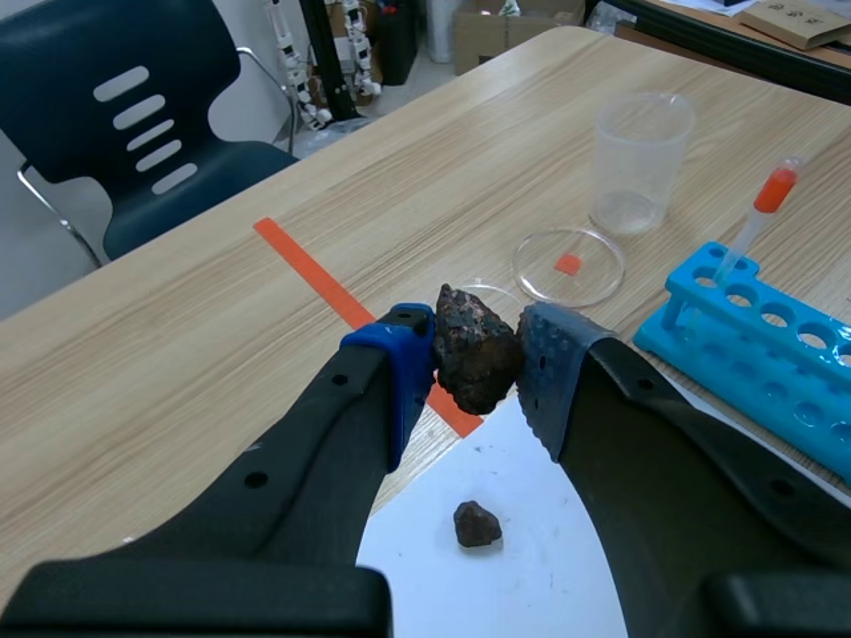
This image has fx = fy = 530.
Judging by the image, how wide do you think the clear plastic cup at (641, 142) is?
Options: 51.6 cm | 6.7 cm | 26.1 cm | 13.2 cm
6.7 cm
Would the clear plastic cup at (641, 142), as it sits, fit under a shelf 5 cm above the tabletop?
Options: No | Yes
No
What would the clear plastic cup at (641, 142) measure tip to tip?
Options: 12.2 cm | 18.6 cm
12.2 cm
